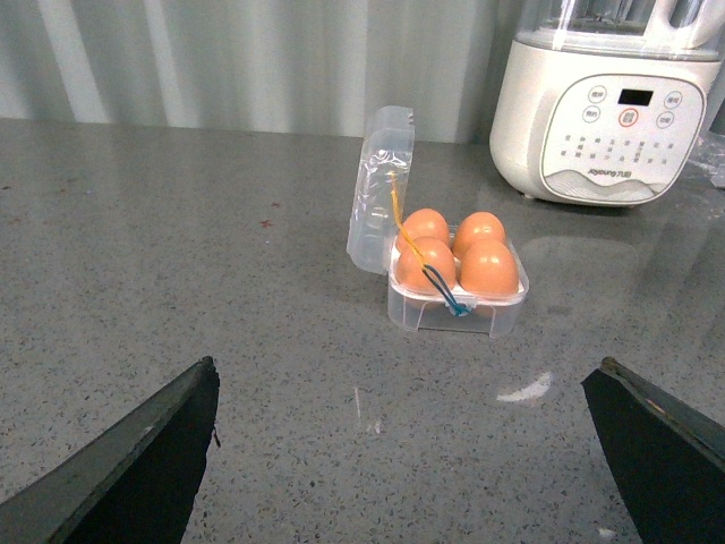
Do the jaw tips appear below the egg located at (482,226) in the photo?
Yes.
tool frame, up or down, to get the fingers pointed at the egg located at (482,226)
Down.
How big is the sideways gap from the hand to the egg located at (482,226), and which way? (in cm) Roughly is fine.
Right by 8cm.
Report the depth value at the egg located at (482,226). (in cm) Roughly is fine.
35cm.
